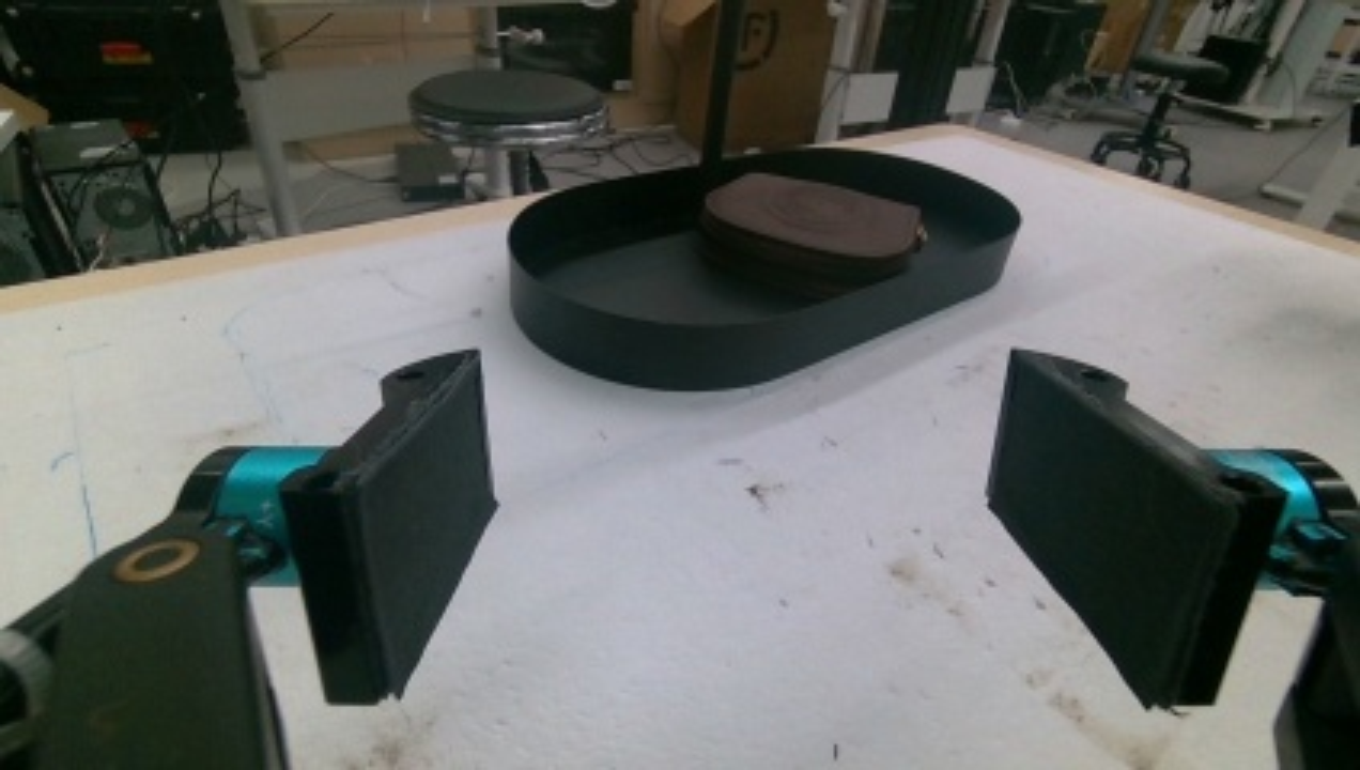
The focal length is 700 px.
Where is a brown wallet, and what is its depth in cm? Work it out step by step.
Pixel: (806, 235)
Edge pixels: (706, 209), (907, 263)
Apparent span = √((907 - 706)² + (263 - 209)²) = 208 px
Real span ≈ 10.3 cm
Depth = focal length × real span / apparent span = 700 × 10.3 / 208 = 34.7 cm
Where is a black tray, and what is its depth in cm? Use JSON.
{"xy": [720, 328], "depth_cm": 25.8}
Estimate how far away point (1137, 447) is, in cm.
7.8
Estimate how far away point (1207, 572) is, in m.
0.068
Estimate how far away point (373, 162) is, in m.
2.258
